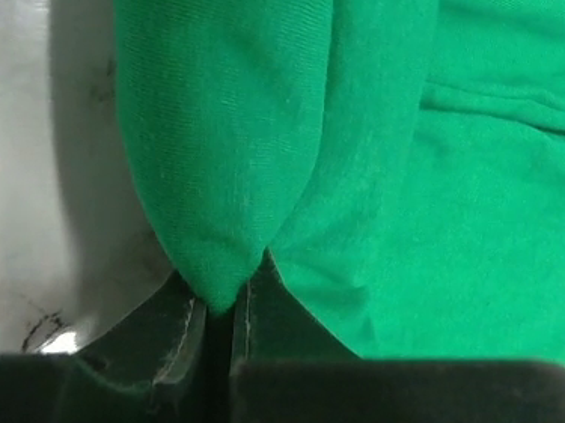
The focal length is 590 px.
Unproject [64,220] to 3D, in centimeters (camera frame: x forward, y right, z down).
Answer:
(13.4, -5.0, 0.2)

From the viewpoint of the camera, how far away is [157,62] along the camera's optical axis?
10.2 centimetres

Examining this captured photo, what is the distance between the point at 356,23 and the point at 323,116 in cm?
2.1

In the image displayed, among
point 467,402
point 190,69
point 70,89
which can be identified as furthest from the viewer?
point 70,89

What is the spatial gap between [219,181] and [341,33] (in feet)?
0.138

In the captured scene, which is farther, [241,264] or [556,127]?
[556,127]

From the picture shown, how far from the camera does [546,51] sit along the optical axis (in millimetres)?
185

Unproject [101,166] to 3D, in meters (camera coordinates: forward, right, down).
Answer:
(0.135, -0.042, -0.010)

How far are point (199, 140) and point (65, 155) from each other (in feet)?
0.135

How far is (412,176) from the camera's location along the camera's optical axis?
170mm

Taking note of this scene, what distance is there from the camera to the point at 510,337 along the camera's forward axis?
214 mm

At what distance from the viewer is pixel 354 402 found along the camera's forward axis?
33 millimetres

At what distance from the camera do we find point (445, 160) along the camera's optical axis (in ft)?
0.574

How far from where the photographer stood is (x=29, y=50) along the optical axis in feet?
0.392

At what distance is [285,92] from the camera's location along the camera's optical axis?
111mm

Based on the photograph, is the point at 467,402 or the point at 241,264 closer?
the point at 467,402

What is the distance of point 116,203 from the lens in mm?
140

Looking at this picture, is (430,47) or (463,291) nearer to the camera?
(430,47)

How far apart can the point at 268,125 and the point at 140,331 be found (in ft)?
0.153

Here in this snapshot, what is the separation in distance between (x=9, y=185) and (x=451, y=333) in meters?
0.141

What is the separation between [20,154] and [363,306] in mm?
99

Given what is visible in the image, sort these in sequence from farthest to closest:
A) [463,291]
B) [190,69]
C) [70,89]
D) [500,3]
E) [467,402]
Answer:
[463,291]
[500,3]
[70,89]
[190,69]
[467,402]

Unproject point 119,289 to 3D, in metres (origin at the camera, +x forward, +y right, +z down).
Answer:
(0.147, -0.040, 0.019)
